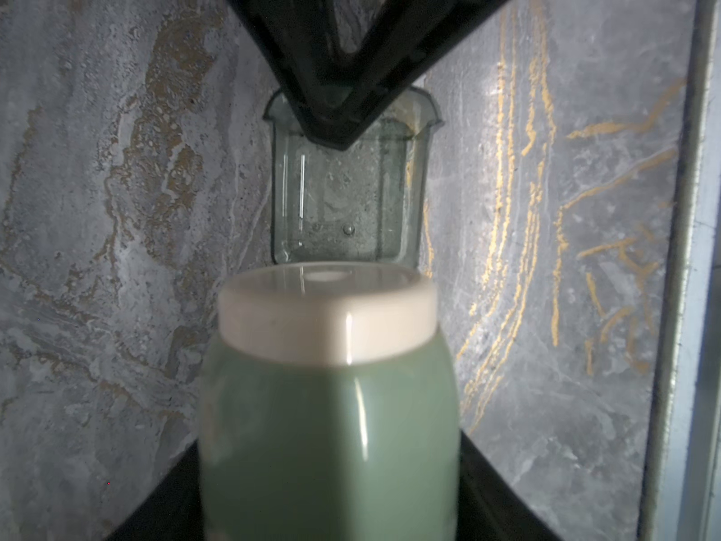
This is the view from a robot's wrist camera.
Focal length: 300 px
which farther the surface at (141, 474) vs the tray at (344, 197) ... the surface at (141, 474)
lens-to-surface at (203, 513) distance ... 0.066 m
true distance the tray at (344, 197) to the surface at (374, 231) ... 0.018 m
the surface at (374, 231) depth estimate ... 0.124 m
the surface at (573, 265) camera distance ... 0.125 m
